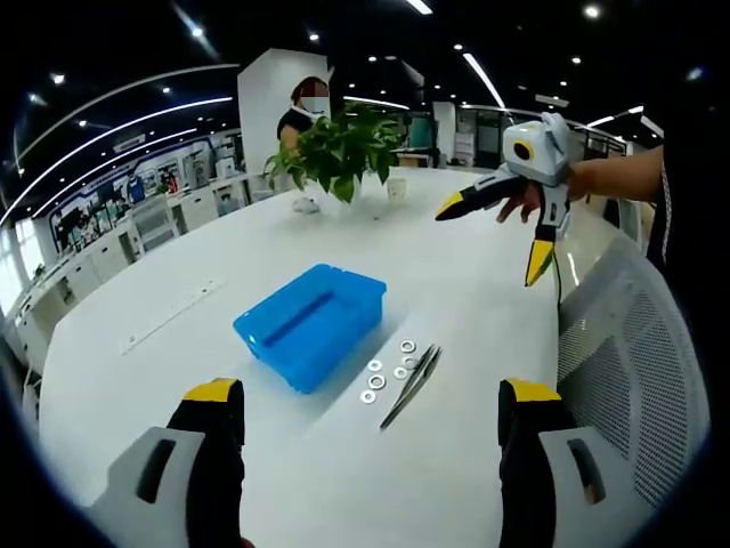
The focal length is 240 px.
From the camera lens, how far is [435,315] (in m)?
0.328

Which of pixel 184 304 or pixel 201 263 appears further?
pixel 201 263

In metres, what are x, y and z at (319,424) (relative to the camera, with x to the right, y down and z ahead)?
(-0.049, 0.147, 0.201)

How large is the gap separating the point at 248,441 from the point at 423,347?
230 millimetres

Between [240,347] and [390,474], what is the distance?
0.250m

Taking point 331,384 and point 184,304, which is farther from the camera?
point 184,304

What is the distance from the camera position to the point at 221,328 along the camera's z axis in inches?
12.66

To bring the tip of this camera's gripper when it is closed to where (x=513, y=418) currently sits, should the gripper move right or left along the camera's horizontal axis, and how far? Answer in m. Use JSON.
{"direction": "right", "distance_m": 0.051}

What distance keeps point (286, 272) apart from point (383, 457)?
1.235 ft

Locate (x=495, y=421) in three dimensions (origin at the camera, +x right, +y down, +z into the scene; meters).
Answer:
(0.126, 0.146, 0.183)

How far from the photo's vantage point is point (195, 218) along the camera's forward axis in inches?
78.67

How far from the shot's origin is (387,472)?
0.156 metres

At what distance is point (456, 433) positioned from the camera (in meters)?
0.181

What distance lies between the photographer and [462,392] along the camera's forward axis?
0.221 meters

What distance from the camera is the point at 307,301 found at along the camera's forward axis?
353 millimetres

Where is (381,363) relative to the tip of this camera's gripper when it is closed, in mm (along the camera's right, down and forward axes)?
(11, 44, 150)

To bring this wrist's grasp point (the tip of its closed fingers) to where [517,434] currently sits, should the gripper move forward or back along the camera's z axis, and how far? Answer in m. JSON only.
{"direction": "back", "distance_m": 0.059}

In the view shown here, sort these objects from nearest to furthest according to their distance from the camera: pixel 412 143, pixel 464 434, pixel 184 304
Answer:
pixel 464 434 < pixel 184 304 < pixel 412 143

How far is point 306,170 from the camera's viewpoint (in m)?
0.581

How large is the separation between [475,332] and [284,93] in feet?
14.839

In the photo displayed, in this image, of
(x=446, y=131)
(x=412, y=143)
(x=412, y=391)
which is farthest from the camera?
(x=446, y=131)

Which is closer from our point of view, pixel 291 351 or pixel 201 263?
pixel 291 351

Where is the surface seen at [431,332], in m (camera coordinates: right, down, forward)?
(0.082, 0.076, 0.302)

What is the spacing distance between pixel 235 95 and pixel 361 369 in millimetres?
5284

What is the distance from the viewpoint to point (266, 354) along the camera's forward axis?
218mm

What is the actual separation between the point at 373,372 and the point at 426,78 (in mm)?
2246

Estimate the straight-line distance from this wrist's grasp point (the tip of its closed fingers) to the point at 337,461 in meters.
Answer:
0.125
